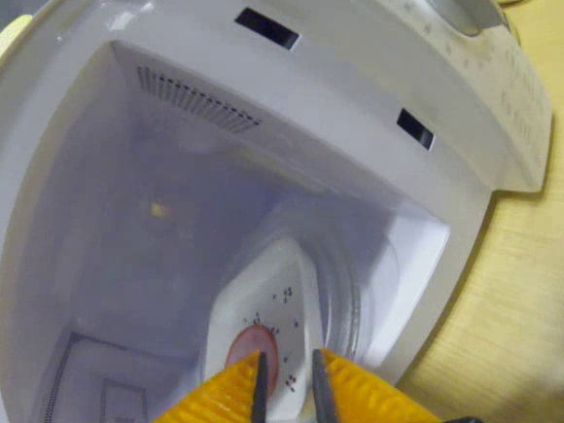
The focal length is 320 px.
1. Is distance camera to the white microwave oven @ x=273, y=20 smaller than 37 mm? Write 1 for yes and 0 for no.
0
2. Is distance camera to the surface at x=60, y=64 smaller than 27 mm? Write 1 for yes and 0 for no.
0
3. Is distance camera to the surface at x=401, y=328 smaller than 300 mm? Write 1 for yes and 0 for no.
1
